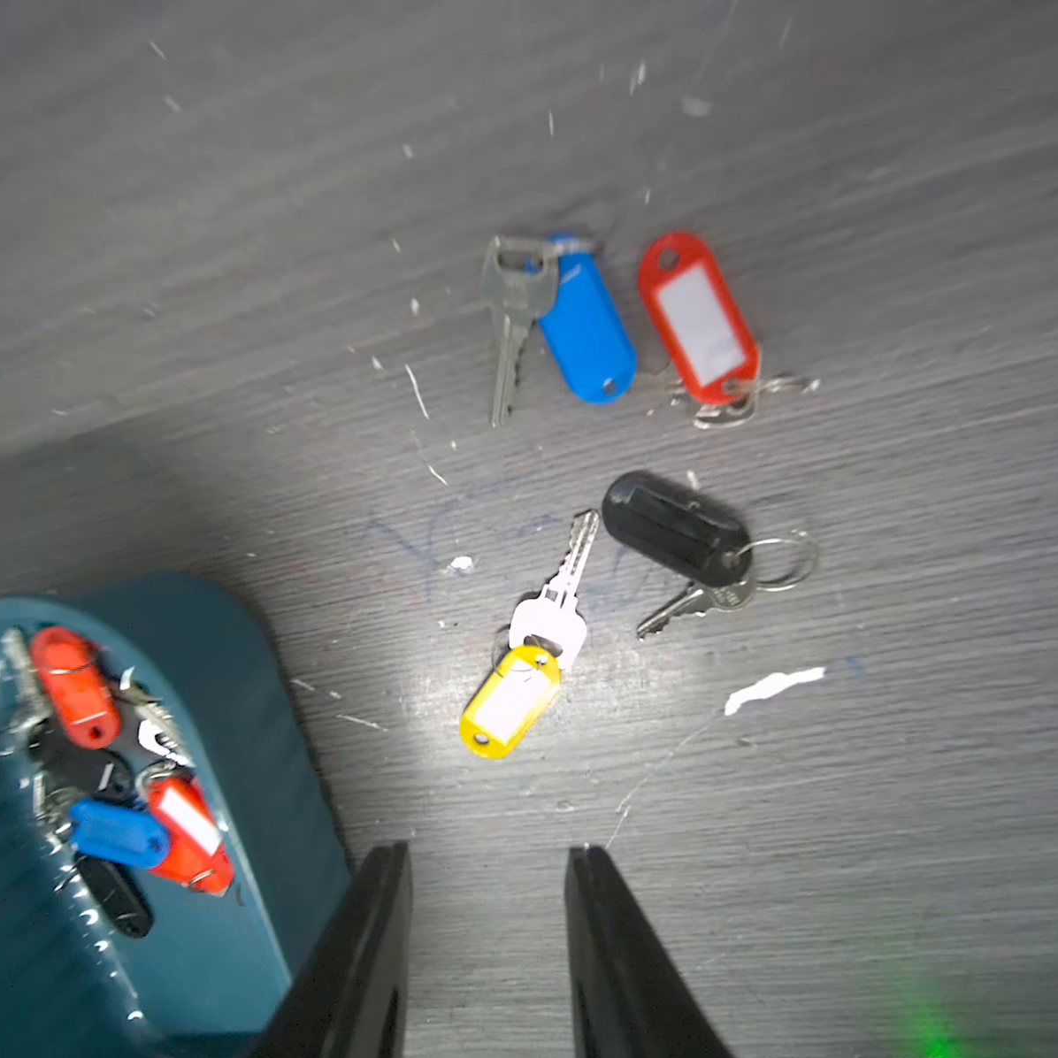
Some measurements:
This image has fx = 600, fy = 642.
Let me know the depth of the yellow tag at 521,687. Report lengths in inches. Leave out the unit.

8.4

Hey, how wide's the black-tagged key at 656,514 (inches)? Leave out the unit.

0.9

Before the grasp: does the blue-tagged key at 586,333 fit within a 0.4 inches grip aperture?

No.

